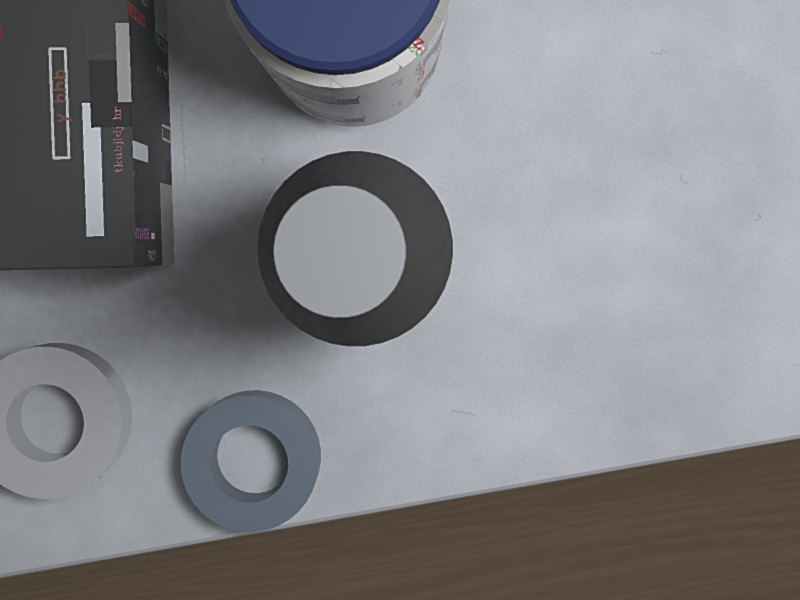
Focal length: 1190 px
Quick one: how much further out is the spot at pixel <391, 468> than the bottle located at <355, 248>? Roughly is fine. 24 cm
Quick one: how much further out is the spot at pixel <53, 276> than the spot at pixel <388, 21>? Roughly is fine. 15 cm
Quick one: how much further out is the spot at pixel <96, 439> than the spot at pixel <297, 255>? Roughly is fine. 22 cm
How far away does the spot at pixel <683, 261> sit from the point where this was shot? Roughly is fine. 50 cm
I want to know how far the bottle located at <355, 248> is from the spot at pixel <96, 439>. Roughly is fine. 25 cm
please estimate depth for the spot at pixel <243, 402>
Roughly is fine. 48 cm
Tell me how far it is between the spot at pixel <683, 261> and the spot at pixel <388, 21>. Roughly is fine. 21 cm
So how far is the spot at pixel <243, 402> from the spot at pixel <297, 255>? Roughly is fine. 22 cm
